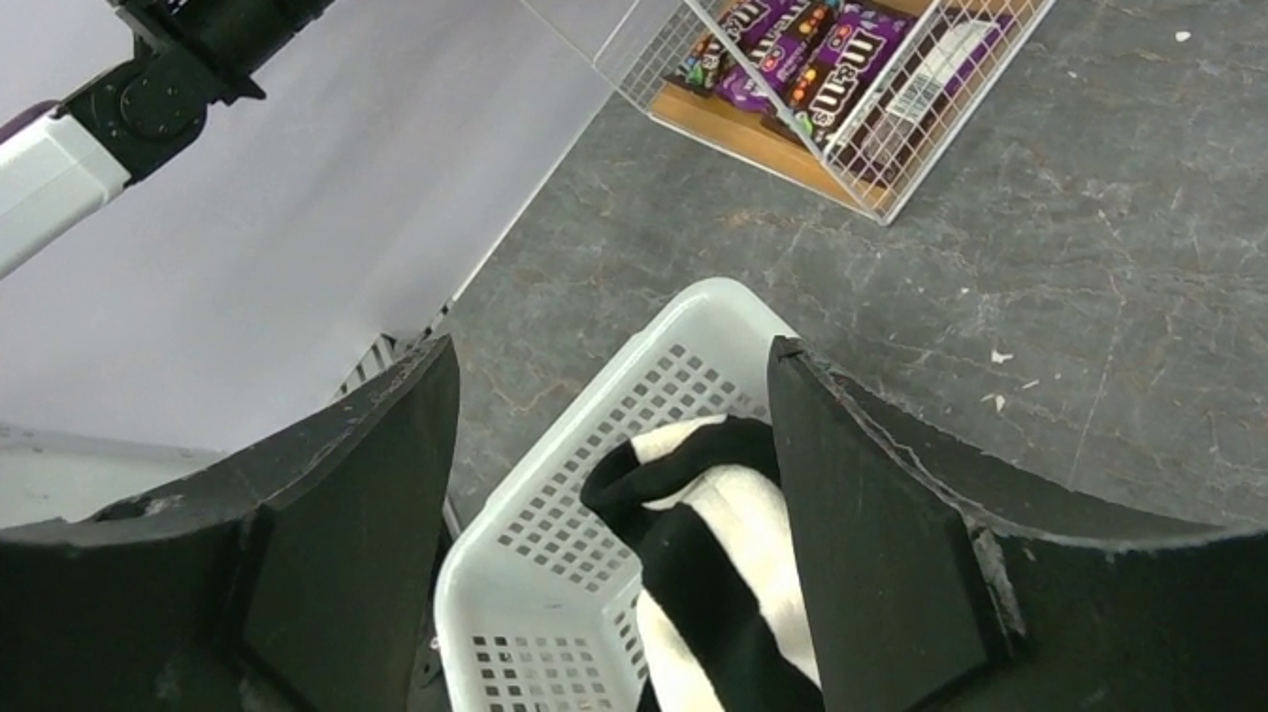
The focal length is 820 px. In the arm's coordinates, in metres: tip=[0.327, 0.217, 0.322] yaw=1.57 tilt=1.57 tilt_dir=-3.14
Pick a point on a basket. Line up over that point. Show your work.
Basket: pixel (579, 564)
Where the gripper would land: (1096, 663)
Gap right in the picture ≈ -0.262 m
Gap up in the picture ≈ 0.089 m
Picture right, in the arm's axes = (cos(yaw), sin(yaw)) = (cos(1.57), sin(1.57)) = (0.001, 1.000)
Picture up, in the arm's axes = (-sin(yaw), cos(yaw)) = (-1.000, 0.001)
Move = gap right * picture right + gap up * picture up = -0.262 * (0.001, 1.000) + 0.089 * (-1.000, 0.001) = (-0.089, -0.262) m
New position = tip + move = (0.327, 0.217) + (-0.089, -0.262) = (0.238, -0.045) m
Length of the move = sqrt((-0.089)^2 + (-0.262)^2) = 0.277 m
Already lined up (within 0.02 m)? 0.277 >= 0.02, so no
